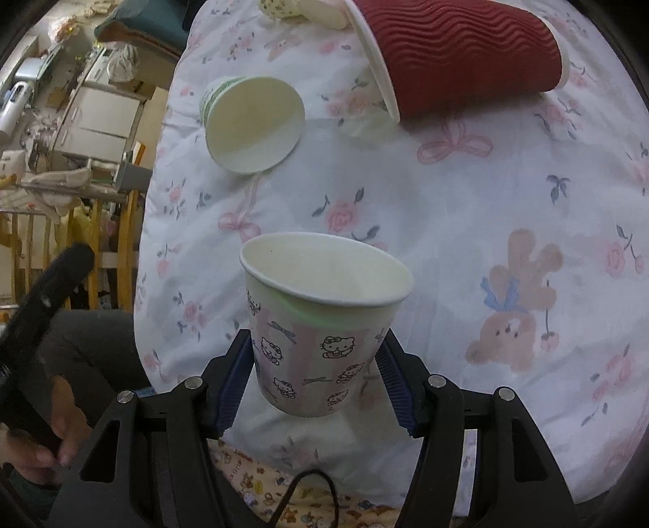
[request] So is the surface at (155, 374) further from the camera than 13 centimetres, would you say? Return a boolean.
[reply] True
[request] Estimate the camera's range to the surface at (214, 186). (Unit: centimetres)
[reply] 21.3 centimetres.
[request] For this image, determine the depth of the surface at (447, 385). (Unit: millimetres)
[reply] Roughly 70 millimetres.
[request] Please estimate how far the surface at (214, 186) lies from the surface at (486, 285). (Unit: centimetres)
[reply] roughly 23.0 centimetres
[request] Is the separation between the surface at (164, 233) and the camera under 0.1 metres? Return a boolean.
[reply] False
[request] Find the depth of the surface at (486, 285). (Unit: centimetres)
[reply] The depth is 11.1 centimetres.
